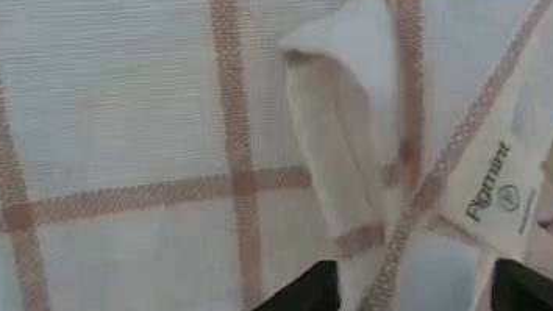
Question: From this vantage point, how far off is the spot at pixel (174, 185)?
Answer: about 14 cm

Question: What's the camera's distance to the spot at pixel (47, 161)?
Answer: about 14 cm

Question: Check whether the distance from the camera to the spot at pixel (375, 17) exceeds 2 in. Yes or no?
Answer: yes

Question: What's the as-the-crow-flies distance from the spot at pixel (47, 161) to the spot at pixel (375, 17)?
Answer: about 9 cm

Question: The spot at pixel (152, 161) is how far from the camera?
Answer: about 14 cm

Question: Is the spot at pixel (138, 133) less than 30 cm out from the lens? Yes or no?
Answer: yes

